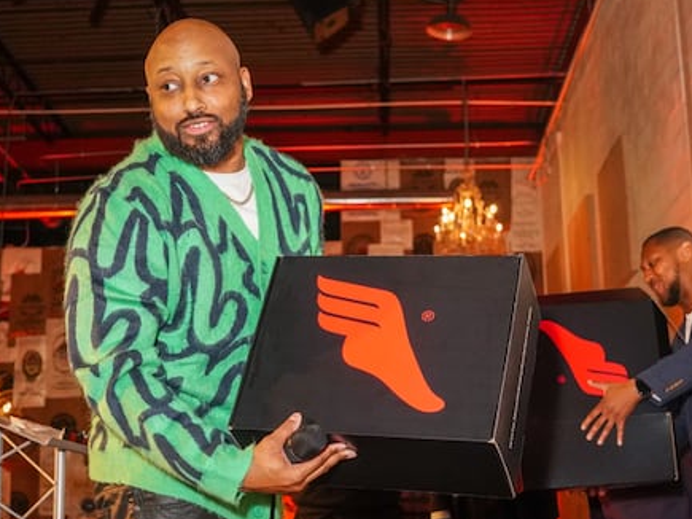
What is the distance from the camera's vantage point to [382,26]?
30.0ft

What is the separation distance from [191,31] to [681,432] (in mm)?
2661

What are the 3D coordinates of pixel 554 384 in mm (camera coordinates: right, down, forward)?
(575, 345, 3045)

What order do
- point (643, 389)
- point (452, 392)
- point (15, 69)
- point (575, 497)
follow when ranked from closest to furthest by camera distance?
point (452, 392) < point (643, 389) < point (575, 497) < point (15, 69)

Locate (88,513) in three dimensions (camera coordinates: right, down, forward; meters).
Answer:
(-2.38, 2.35, 10.06)

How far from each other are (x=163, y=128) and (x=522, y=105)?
9.63 metres

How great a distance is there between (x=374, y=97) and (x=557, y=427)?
8.11 meters

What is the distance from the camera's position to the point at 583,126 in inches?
333

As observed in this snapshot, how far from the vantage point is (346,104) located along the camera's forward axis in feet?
34.5

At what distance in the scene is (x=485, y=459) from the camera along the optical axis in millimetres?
1268

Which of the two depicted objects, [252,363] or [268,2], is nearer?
[252,363]

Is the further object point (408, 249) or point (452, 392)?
point (408, 249)

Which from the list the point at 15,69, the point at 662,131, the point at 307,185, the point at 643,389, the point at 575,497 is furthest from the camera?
the point at 15,69

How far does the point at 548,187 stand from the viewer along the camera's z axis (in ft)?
34.1

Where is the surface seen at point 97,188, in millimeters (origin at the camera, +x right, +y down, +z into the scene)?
(-339, -97, 1492)

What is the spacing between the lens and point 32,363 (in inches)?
430

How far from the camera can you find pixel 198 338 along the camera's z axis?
1466 mm

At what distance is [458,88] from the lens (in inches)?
413

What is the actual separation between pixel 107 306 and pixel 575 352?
1.98 m

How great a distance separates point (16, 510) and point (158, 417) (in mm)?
9910

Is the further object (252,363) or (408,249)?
(408,249)

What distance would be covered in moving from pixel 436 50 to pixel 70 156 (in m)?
4.08

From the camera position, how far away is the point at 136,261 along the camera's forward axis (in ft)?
4.67
